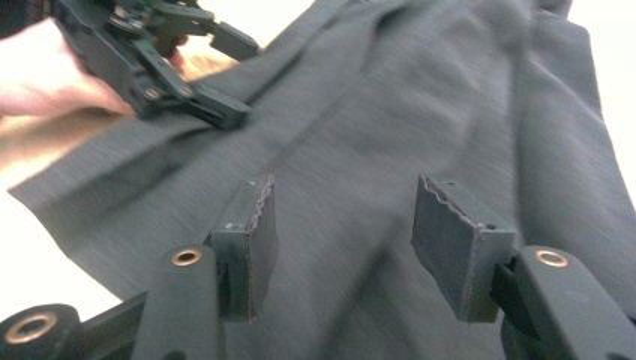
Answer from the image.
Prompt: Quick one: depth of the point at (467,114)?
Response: 24.5 centimetres.

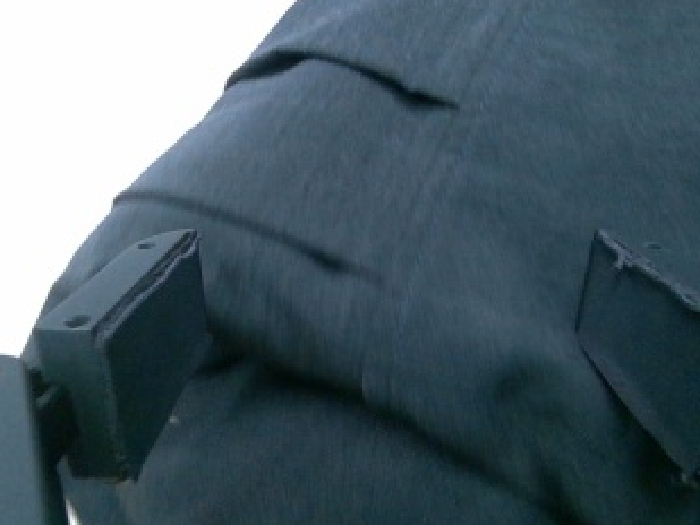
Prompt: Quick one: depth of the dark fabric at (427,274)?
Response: 10.0 centimetres.

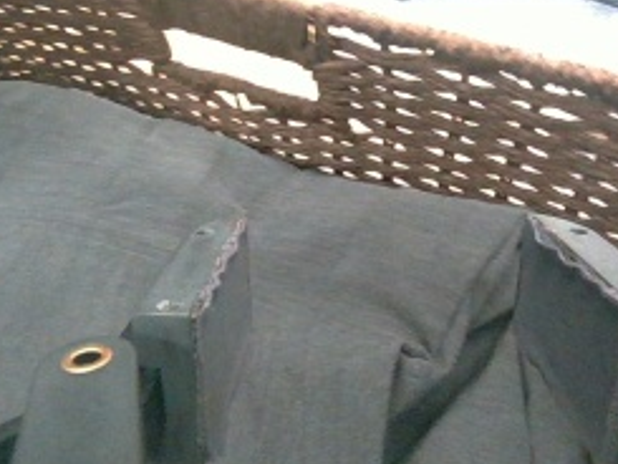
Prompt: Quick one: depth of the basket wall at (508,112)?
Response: 20.2 centimetres.

